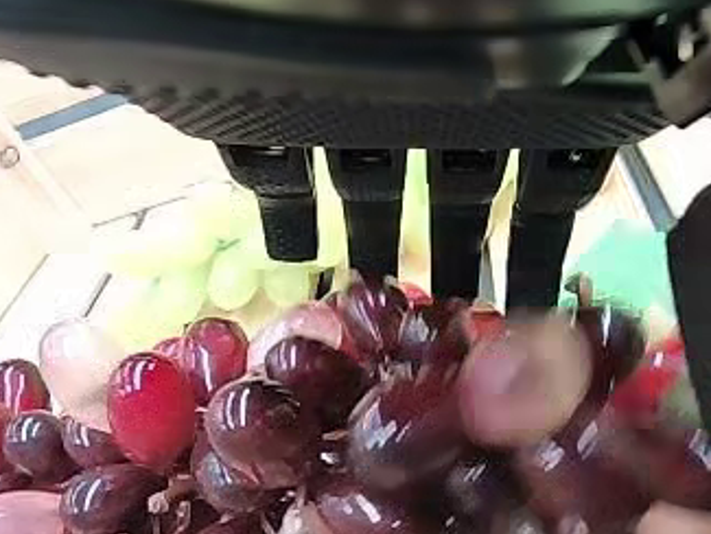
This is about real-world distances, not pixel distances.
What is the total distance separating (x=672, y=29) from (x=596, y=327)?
0.270 ft

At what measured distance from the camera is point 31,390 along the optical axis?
0.19m

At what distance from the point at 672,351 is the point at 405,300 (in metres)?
0.06

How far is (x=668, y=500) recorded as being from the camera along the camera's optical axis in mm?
110

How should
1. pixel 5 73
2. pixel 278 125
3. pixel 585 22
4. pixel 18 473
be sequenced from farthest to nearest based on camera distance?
pixel 5 73 > pixel 18 473 > pixel 278 125 > pixel 585 22

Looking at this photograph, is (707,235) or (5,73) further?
(5,73)

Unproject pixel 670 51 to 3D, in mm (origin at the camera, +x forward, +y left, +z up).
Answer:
(63, -29, 20)

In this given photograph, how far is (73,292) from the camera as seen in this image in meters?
0.37

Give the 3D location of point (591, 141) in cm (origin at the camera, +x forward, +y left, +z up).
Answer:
(8.5, -3.0, 1.6)

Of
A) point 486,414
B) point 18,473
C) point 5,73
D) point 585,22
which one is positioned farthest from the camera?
point 5,73

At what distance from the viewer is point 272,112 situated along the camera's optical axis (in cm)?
8.2

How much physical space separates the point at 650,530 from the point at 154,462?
10.5cm

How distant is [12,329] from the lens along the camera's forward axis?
1.175 ft

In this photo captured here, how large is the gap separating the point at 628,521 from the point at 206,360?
0.10 meters

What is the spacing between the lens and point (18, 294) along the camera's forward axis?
0.39m

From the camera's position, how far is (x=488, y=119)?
80 millimetres

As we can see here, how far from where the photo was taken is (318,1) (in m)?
0.06

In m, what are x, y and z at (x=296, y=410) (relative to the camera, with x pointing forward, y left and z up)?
(0.133, 0.012, -0.029)

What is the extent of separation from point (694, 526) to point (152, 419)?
0.370ft

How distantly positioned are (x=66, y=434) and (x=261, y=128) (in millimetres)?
111

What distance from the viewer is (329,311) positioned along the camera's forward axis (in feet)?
0.52

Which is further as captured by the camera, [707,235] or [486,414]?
[486,414]
